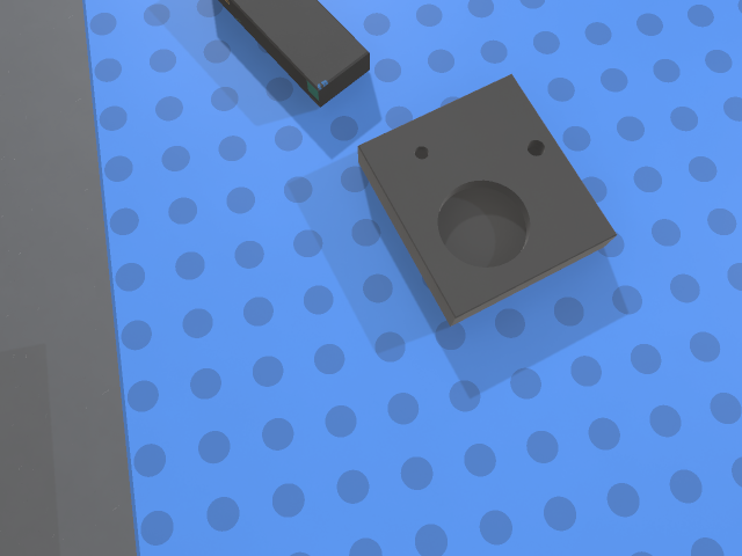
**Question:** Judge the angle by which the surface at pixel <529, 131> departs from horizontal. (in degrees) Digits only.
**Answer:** 0

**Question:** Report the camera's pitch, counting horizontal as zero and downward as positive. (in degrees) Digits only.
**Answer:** 74

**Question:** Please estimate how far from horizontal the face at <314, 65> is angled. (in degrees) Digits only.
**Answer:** 0

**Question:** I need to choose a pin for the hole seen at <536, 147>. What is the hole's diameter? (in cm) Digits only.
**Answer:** 0.7

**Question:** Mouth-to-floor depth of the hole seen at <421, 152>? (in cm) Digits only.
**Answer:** 0.3

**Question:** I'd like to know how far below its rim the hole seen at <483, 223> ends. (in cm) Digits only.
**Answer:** 0.7

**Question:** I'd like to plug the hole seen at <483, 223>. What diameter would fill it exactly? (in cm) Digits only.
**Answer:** 3.8

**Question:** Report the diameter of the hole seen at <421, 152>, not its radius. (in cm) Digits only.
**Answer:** 0.6

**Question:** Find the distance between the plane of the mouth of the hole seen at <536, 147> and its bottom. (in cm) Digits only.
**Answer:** 0.7

